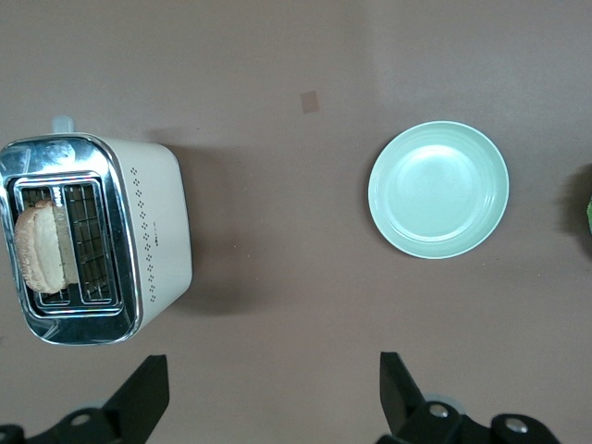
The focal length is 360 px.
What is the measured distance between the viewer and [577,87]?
1.643ft

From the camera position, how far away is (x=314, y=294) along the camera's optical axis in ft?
1.91

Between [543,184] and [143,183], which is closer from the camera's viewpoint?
[143,183]

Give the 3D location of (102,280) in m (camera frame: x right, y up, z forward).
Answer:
(-0.233, -0.065, 0.422)

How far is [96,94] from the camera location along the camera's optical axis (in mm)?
557

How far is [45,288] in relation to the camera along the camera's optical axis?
0.38 m

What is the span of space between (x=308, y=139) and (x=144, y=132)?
0.26 m

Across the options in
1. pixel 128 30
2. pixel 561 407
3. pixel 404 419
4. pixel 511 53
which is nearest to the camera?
pixel 404 419

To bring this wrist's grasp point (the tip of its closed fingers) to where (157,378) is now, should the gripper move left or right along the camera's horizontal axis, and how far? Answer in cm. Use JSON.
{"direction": "left", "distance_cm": 4.5}

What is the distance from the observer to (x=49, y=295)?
419 millimetres

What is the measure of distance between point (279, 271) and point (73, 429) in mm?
482

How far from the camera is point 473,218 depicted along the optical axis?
534mm

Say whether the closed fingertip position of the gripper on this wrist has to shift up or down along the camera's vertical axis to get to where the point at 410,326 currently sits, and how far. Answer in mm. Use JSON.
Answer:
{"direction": "down", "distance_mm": 99}

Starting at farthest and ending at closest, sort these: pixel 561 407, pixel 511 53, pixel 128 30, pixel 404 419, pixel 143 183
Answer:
pixel 561 407 > pixel 128 30 > pixel 511 53 > pixel 143 183 > pixel 404 419

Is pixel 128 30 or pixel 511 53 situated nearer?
pixel 511 53

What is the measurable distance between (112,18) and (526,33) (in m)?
0.60

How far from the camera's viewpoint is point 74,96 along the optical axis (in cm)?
56.0

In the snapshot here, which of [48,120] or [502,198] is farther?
[48,120]

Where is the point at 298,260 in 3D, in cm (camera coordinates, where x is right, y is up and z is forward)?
(-0.1, -5.5, 57.4)

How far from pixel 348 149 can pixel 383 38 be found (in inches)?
6.44

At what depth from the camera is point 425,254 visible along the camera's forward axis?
0.54 m

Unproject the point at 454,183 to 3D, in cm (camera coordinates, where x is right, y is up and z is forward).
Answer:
(23.1, 6.3, 53.0)

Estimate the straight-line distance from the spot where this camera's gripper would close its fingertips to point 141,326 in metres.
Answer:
0.33

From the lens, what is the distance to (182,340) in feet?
2.01

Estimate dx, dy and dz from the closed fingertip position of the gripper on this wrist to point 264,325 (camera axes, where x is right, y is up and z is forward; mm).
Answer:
(-48, -103, 433)

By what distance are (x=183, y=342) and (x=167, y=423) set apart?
164 mm

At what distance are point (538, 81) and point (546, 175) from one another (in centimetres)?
13.3
